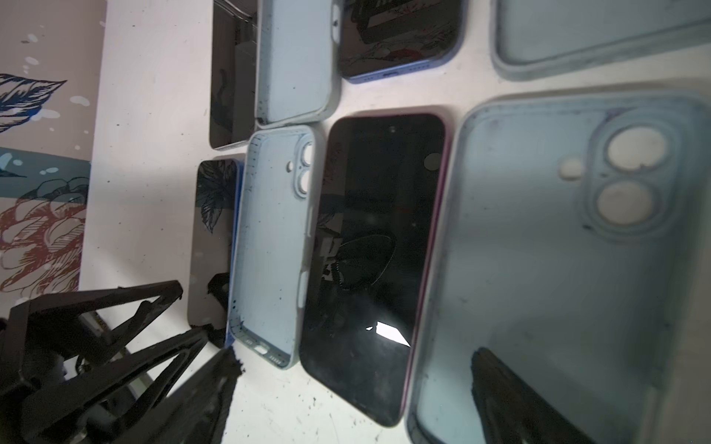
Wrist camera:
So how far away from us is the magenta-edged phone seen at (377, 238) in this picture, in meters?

0.130 m.

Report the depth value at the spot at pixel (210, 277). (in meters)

0.219 m.

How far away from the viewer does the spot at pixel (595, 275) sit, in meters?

0.089 m.

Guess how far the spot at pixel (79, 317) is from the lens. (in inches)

7.0 in.

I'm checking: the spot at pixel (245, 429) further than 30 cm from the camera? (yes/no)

No.

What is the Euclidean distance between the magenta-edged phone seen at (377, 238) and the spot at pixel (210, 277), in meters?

0.169 m.

